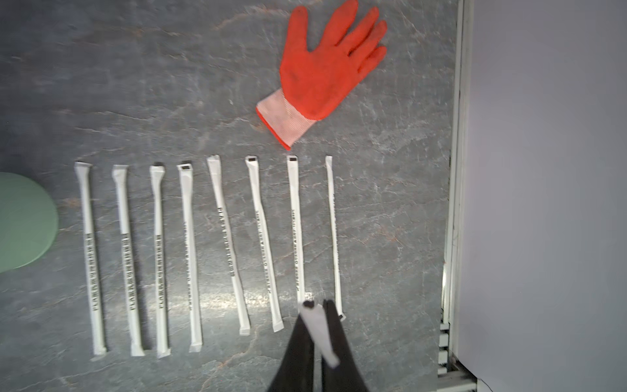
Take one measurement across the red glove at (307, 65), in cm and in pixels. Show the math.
Real size ≈ 19.2 cm
Edge pixels: (259, 115), (354, 17)
Size in the image = sqrt((354 - 259)^2 + (115 - 17)^2) = 136 px
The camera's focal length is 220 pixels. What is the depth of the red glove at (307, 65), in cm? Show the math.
Distance from the camera = focal length * real size / size in the image = 220 * 19.2 / 136 = 31.1 cm
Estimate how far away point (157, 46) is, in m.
0.28
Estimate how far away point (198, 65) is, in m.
0.29
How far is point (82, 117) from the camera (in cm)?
26.4
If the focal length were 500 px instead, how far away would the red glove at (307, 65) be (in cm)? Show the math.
Distance from the camera = focal length * real size / size in the image = 500 * 19.2 / 136 = 70.6 cm
